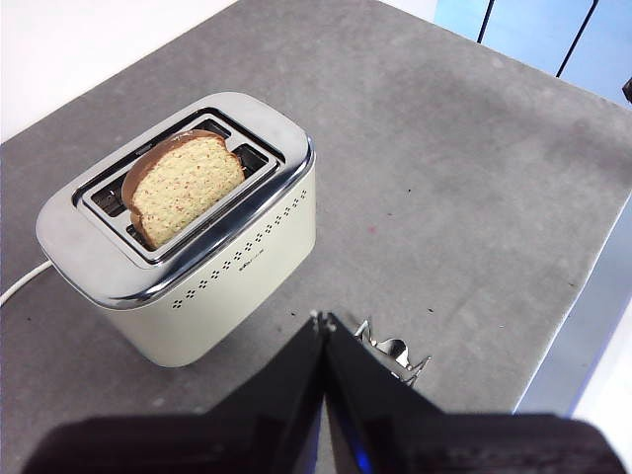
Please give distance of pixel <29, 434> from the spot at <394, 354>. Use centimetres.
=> 39.6 cm
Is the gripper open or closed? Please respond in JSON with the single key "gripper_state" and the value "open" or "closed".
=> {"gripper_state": "closed"}
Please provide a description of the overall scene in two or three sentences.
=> A cream-coloured toaster with a shiny metallic band stands on a grey tabletop, with a slice of bread protruding from its top and a white cord behind it. A small, shiny metal object lies on the table near the dark fingers of the gripper, which extend from the bottom of the view. The rest of the visible tabletop is largely clear.
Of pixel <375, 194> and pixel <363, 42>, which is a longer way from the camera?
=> pixel <363, 42>
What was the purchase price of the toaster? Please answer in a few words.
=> The photo cannot show this.
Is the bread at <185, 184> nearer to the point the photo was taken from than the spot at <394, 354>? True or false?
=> true
